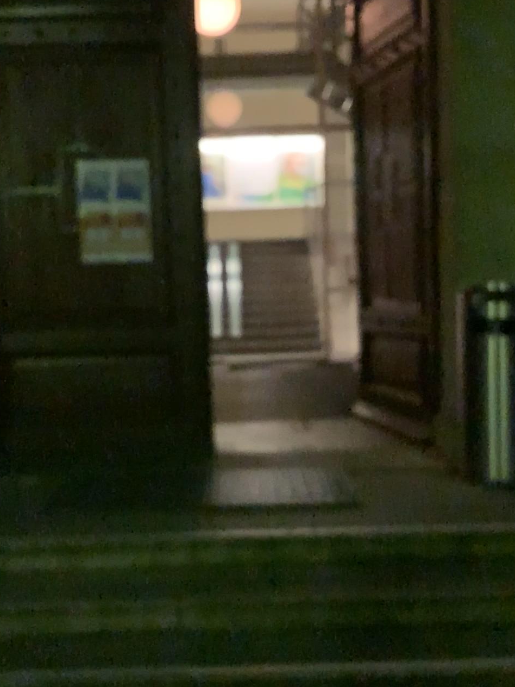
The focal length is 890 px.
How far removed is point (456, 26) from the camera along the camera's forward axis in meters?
4.95

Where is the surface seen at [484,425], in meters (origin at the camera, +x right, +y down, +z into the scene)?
(1.18, 0.43, 4.61)

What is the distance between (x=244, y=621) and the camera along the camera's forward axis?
3.59m

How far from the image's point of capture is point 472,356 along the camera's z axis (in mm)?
4699

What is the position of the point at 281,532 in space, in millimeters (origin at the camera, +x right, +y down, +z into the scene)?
(107, 844, 3990)

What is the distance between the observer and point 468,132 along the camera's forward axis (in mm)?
4987

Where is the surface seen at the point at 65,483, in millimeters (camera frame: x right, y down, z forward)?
(-1024, 744, 4723)

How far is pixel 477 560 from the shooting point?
12.5 ft

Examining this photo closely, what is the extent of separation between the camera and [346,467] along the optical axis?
4915mm

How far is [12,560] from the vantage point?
12.5ft

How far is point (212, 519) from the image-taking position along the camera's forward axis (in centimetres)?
413

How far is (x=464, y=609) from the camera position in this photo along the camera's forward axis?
11.7ft
